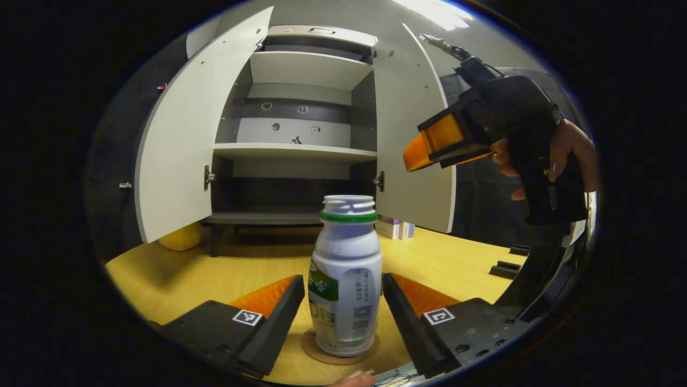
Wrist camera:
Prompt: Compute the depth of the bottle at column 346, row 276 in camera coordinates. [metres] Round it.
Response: 0.10 metres.

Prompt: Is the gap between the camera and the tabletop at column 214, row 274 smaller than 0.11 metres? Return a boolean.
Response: False

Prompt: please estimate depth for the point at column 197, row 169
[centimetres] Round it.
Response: 26 centimetres.

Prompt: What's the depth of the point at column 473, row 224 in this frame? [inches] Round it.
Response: 33 inches.

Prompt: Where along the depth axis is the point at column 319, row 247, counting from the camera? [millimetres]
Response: 111 millimetres.

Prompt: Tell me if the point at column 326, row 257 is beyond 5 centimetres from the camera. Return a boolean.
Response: True

